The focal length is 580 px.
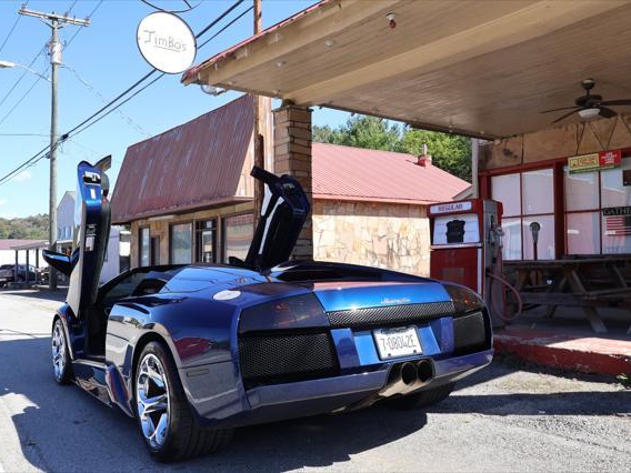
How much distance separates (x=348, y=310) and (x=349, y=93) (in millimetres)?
5046

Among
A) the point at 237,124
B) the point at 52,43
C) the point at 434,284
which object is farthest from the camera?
the point at 52,43

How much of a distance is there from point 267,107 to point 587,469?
7.12 m

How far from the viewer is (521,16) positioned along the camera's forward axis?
5.66 m

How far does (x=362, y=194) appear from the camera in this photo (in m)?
17.3

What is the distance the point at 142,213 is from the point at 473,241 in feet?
51.3

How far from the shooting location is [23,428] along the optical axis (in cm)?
436

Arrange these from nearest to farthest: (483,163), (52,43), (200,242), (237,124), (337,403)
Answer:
(337,403)
(483,163)
(237,124)
(200,242)
(52,43)

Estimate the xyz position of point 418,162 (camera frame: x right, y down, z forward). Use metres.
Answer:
(4.31, -3.10, 24.30)

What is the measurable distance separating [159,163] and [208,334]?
1812 centimetres

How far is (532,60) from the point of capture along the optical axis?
7.03 meters

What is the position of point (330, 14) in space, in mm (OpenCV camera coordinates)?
(147, -2180, 5686)

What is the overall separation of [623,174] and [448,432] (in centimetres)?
816

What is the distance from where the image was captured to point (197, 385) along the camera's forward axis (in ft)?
10.2

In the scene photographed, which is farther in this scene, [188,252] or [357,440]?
[188,252]

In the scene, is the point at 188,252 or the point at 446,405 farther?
the point at 188,252

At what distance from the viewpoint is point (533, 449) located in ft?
11.7

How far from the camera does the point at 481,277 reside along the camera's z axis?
22.1 ft

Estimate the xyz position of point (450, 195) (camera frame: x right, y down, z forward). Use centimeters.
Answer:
(500, -150, 2149)

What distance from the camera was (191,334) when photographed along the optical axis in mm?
3185

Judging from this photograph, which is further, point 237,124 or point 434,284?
point 237,124

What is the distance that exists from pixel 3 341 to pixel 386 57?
748cm

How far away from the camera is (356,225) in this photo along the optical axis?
17.3 m
